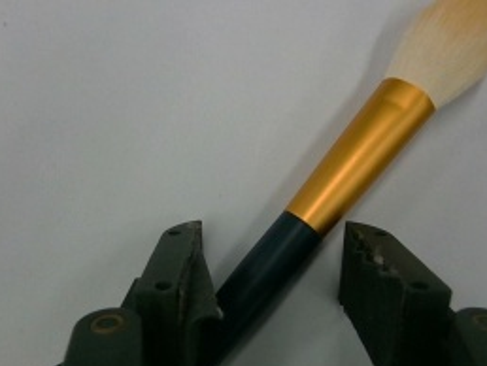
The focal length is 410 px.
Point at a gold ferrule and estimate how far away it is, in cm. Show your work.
Position in the image: (399, 108)
Edges: (302, 220), (416, 87)
Size in pixels = sqrt((416 - 302)^2 + (220 - 87)^2) = 175 px
True size: about 4.7 cm
Distance from the camera = focal length * true size / size in pixels = 410 * 4.7 / 175 = 11.0 cm
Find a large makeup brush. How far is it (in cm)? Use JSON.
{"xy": [452, 46], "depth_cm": 10.8}
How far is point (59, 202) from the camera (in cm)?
11.8
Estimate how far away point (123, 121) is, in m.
0.12
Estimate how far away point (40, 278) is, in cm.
11.6
